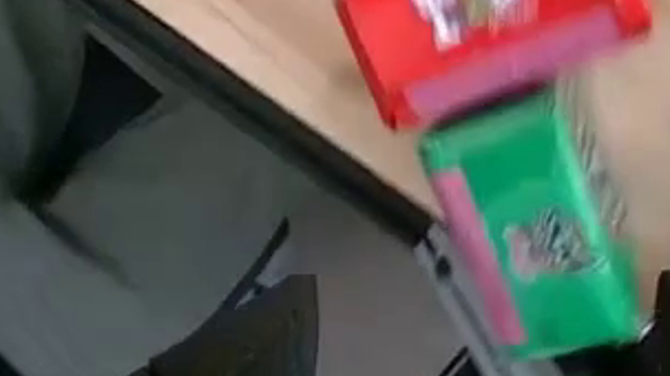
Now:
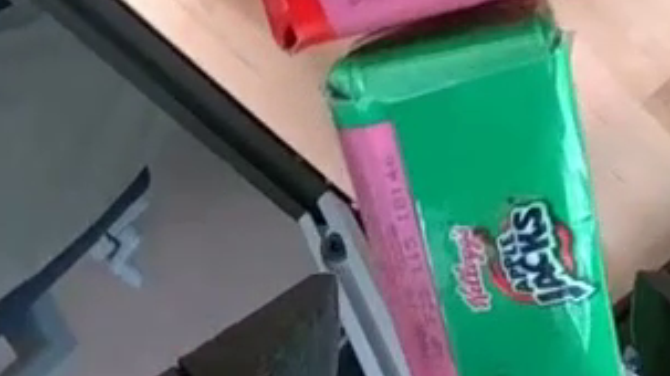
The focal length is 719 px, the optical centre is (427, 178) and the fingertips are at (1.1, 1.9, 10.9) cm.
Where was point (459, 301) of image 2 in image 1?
[515, 277]
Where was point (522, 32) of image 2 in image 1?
[532, 104]
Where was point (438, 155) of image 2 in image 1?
[492, 187]
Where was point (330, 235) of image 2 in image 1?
[439, 257]
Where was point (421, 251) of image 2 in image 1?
[488, 248]
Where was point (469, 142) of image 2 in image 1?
[509, 175]
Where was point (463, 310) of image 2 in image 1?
[518, 283]
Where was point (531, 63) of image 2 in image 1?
[541, 123]
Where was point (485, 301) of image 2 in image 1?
[531, 276]
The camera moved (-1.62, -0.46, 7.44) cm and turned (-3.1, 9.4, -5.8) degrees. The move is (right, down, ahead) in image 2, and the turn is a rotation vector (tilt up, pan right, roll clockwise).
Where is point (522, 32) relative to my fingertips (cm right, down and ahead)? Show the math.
In image 1: (532, 104)
Lens distortion: small
With the camera's turn undone = (532, 104) rotated by (3.1, -9.4, 5.8) degrees = (423, 70)
Shift in x = 423 - 522 = -99 px
Pixels from centre = 423 - 427 = -4 px
Depth = (focal length * move right - pixels from centre * move ahead) / shift = (719 * (-1.62) - (-4) * 7.44) / (-99) = (-1164.78 - (-29.76)) / (-99) = -1135.02 / (-99) = 11.5 cm
Right of the camera = (x - centre x) * depth / focal length = (522 - 427) * 11.5 / 719 = 1.5 cm
Down from the camera = (y - centre y) * depth / focal length = (32 - 178) * 11.5 / 719 = -2.3 cm
From the fingertips = (right, down, depth) - fingertips = (1.5, -2.3, 11.5) - (1.1, 1.9, 10.9) = (0.4, -4.2, 0.6) cm
If I closed now, would that point be between the fingertips? no
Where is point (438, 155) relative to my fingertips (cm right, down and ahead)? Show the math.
In image 1: (492, 187)
Lens distortion: small
With the camera's turn undone = (492, 187) rotated by (3.1, -9.4, 5.8) degrees = (375, 149)
Shift in x = 375 - 438 = -63 px
Pixels from centre = 375 - 427 = -52 px
Depth = (focal length * move right - pixels from centre * move ahead) / shift = (719 * (-1.62) - (-52) * 7.44) / (-63) = (-1164.78 - (-386.88)) / (-63) = -777.9 / (-63) = 12.3 cm
Right of the camera = (x - centre x) * depth / focal length = (438 - 427) * 12.3 / 719 = 0.2 cm
Down from the camera = (y - centre y) * depth / focal length = (155 - 178) * 12.3 / 719 = -0.4 cm
From the fingertips = (right, down, depth) - fingertips = (0.2, -0.4, 12.3) - (1.1, 1.9, 10.9) = (-0.9, -2.3, 1.4) cm
If I closed now, would that point be between the fingertips? no
